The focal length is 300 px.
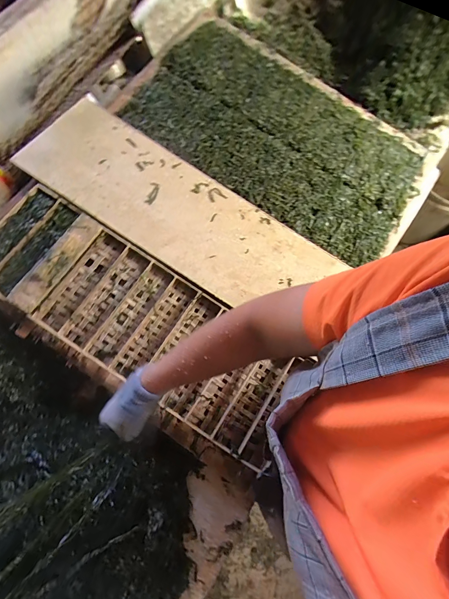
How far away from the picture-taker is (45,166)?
64.2 cm

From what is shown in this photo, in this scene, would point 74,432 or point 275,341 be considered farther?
point 74,432

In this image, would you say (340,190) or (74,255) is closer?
(74,255)

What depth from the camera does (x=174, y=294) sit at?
25.11 inches

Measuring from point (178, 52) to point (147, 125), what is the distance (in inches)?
7.92

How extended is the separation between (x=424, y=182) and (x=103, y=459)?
3.386 feet

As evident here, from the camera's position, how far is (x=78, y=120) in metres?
0.68

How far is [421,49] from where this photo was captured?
0.90 meters

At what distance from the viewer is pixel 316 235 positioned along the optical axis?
0.72 metres

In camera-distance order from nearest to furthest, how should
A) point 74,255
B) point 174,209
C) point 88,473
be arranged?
point 88,473 < point 74,255 < point 174,209

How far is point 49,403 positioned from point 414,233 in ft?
5.00

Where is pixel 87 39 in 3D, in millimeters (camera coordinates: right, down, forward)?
(-319, -607, 699)

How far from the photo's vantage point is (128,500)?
552 mm

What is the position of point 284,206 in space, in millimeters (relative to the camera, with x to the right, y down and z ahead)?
(145, -225, 726)

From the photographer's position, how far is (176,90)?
73.1 cm

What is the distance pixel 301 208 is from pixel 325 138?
23.2 centimetres

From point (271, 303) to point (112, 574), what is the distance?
1.851ft

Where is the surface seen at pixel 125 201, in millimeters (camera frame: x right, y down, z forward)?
(-216, -214, 655)

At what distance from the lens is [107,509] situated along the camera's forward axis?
53.1 cm

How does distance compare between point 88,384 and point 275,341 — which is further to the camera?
point 88,384

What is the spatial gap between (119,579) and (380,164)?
107.7cm

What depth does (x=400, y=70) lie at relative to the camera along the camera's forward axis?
2.907 ft

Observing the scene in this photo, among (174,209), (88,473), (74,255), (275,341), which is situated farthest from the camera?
(174,209)
